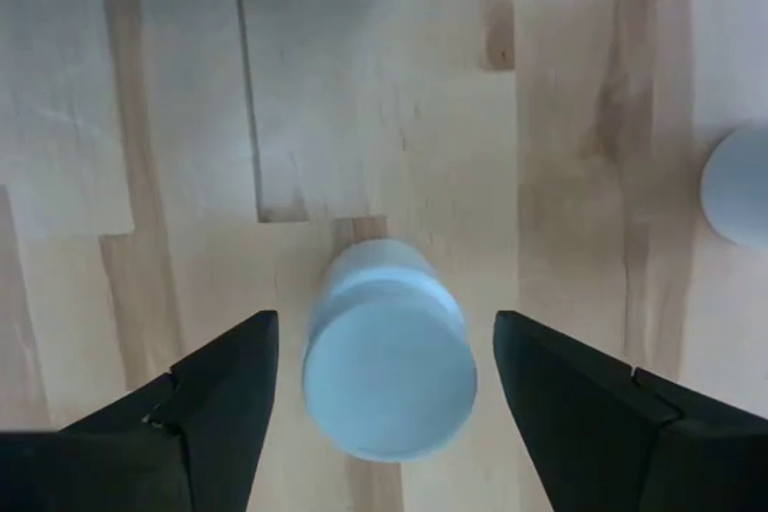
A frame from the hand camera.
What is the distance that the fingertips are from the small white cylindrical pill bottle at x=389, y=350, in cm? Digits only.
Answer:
1.8
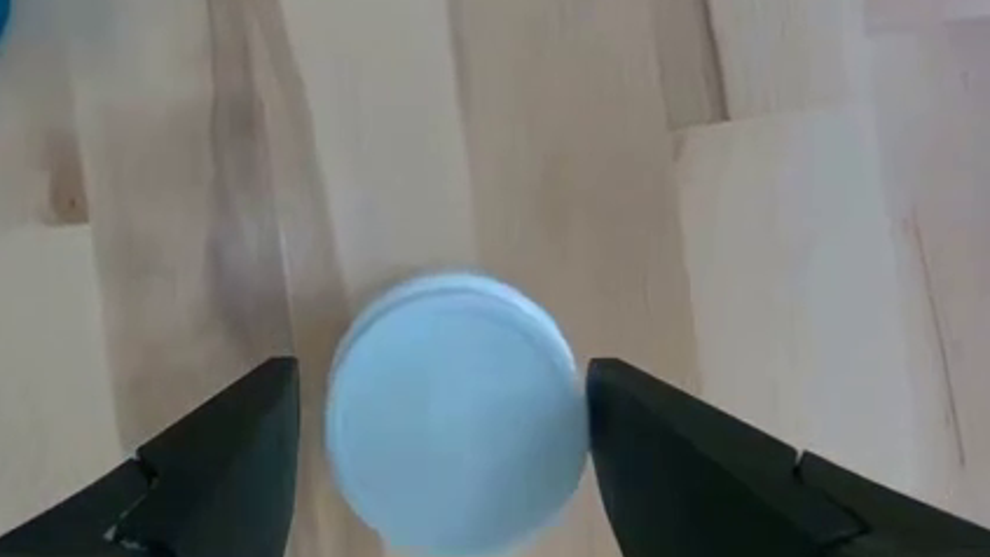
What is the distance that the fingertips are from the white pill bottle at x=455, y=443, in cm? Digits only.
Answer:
0.9
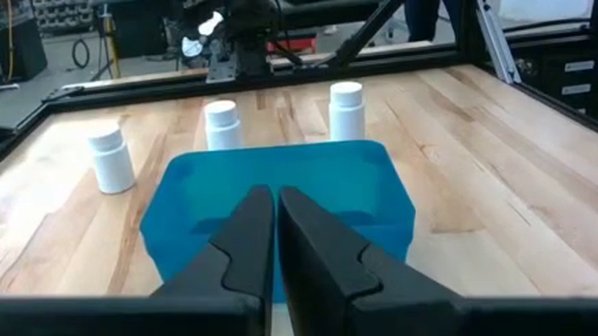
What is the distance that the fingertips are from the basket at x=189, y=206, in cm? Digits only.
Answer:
28.9
